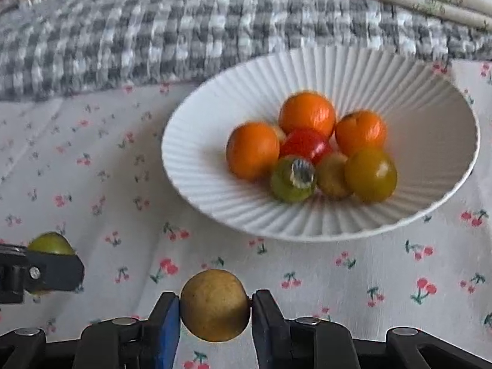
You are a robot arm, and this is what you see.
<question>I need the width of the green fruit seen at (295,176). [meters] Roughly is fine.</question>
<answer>0.03</answer>
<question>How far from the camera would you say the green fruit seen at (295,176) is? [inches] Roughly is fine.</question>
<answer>10</answer>
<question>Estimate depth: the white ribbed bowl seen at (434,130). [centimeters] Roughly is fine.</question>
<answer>28</answer>
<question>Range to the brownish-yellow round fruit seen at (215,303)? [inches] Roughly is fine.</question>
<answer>5</answer>
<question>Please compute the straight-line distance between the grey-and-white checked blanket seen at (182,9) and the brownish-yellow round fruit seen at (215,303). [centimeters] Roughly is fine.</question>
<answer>39</answer>
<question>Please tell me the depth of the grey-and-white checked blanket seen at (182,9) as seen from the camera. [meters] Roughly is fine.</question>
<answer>0.45</answer>
